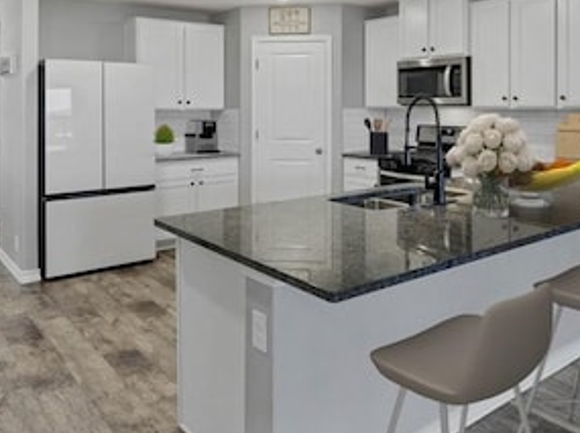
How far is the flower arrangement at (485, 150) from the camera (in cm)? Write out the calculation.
Edges: (445, 159), (536, 159)
Actual size ~ 36.8 cm
Size in pixels = 536 - 445 = 91 px
Focal length ~ 610 px
Distance = focal length * actual size / size in pixels = 610 * 36.8 / 91 = 246.7 cm
